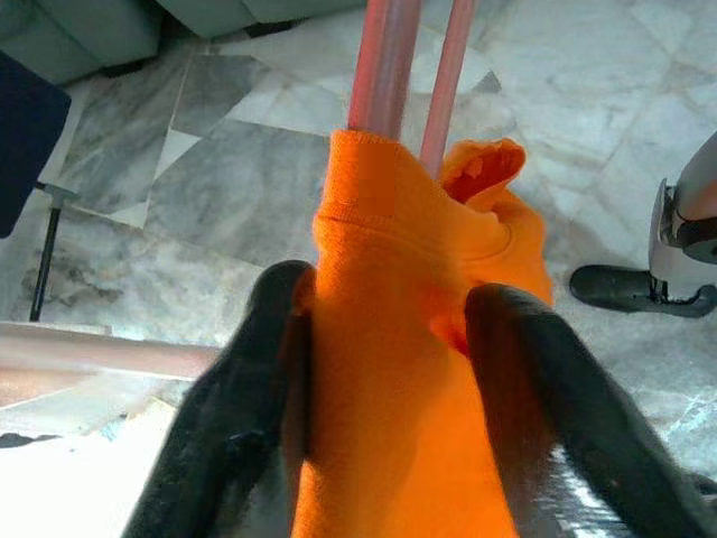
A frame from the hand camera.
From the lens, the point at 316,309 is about 0.077 m away.
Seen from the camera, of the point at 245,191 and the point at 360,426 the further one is the point at 245,191.
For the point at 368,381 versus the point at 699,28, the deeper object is the point at 699,28.
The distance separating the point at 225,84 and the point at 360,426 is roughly 1.129 m.
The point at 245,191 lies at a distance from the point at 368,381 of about 0.924 m.
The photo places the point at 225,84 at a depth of 1.058 m.
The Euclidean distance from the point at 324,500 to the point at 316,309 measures 0.031 m.
